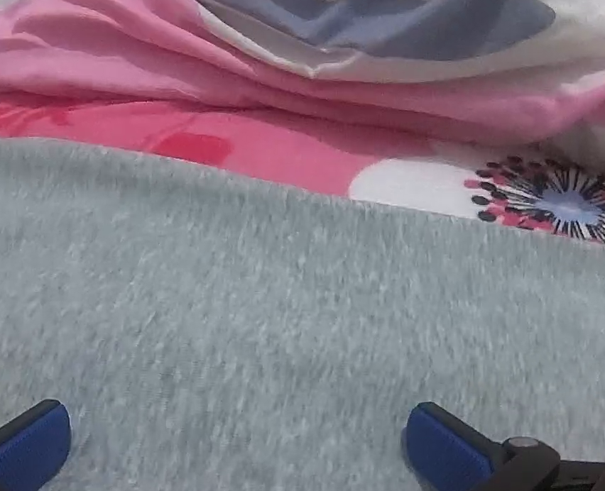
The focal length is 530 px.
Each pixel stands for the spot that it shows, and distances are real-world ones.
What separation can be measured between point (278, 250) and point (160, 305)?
5.4cm

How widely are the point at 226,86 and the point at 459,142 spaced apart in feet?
0.53

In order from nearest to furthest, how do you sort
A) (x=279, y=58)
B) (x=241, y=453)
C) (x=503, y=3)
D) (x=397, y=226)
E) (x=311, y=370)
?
(x=241, y=453) → (x=311, y=370) → (x=397, y=226) → (x=503, y=3) → (x=279, y=58)

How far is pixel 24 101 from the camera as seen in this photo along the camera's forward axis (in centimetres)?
38.3

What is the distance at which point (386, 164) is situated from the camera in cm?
31.7

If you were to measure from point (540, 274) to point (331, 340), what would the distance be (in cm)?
9.6

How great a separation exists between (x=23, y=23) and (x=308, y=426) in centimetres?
40.7

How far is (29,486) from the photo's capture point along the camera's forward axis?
0.302ft

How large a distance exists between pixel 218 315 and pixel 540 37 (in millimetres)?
237

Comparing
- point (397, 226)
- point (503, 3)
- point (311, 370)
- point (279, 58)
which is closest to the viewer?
point (311, 370)

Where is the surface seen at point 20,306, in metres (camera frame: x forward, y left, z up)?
(0.172, 0.101, -0.021)

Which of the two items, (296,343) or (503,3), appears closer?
(296,343)

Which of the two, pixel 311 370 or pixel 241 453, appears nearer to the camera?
pixel 241 453

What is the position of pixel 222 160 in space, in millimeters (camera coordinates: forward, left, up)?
(305, 46, 50)

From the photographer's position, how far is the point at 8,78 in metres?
0.38

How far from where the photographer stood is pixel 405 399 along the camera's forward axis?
0.15 m

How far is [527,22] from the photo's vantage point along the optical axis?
0.27 meters

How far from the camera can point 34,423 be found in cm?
9.8

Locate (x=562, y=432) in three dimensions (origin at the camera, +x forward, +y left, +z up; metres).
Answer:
(0.138, -0.079, -0.053)

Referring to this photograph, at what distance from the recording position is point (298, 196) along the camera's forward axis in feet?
0.75

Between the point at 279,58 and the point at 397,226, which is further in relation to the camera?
the point at 279,58

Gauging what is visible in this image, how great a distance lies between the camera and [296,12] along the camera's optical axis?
324mm

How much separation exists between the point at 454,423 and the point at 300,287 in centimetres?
9.4
